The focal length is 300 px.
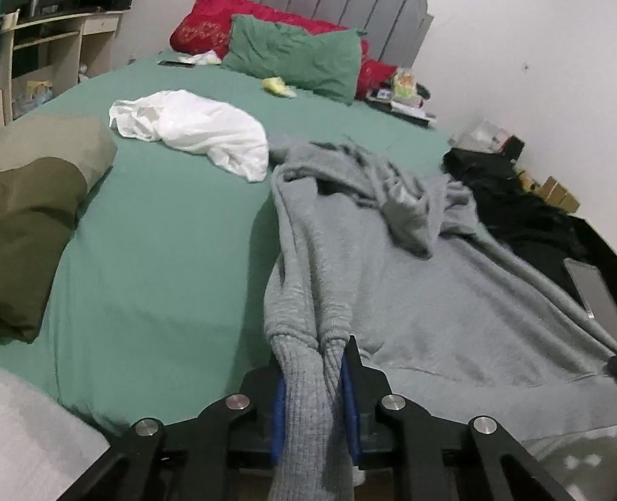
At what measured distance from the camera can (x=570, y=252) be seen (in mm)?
527

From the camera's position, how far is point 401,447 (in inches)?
2.31

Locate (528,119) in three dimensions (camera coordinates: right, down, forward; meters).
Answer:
(1.841, -1.141, 1.901)

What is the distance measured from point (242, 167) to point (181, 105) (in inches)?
10.02

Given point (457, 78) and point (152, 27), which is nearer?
point (152, 27)

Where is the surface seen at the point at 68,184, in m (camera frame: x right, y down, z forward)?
(-0.255, -0.073, 0.244)

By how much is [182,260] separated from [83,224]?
0.139 meters

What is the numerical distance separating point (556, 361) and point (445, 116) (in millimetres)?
2316

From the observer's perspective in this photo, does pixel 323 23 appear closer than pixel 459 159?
No

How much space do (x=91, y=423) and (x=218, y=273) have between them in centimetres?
19.4

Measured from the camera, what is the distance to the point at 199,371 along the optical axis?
221 millimetres

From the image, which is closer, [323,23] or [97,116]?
[97,116]

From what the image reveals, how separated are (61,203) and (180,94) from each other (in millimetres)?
497

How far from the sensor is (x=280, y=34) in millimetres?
1105

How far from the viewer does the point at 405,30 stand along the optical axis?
1508 mm

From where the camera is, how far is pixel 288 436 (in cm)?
8.0

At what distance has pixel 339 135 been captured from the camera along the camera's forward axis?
79.1cm

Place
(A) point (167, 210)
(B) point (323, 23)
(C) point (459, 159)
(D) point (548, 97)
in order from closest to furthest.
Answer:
(A) point (167, 210) < (C) point (459, 159) < (B) point (323, 23) < (D) point (548, 97)

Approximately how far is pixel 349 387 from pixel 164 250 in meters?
0.279

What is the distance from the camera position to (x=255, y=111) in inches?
29.52

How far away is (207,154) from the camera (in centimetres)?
48.7

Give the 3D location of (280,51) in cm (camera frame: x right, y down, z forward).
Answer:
(-12.2, -84.8, 109.6)

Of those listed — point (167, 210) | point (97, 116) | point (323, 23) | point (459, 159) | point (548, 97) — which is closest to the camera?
point (167, 210)
